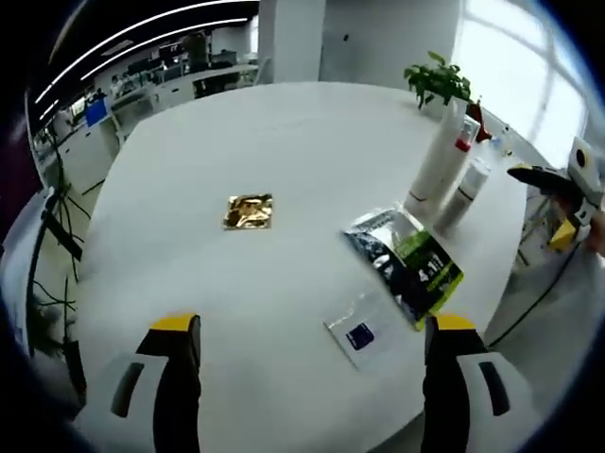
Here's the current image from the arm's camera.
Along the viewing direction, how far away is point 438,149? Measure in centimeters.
19.2cm
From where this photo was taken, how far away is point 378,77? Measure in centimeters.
217.7cm
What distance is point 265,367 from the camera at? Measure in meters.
0.147m
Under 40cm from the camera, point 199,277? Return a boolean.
True
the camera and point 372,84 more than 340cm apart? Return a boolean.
False
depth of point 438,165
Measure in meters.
0.208m
